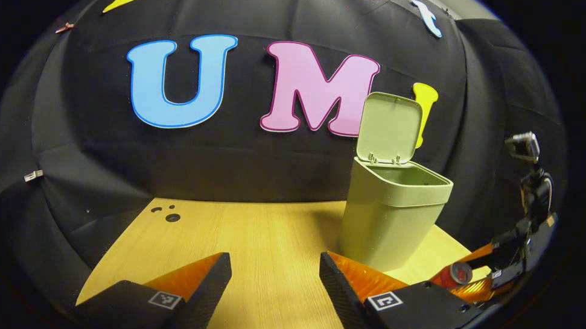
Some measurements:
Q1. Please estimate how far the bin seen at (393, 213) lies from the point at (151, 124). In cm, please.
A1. 64.2 centimeters.

